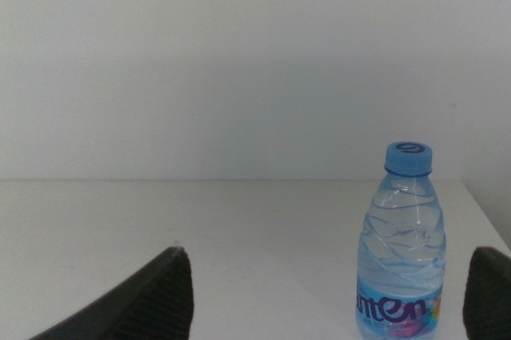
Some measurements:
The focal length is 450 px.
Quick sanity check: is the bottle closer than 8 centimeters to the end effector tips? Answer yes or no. No
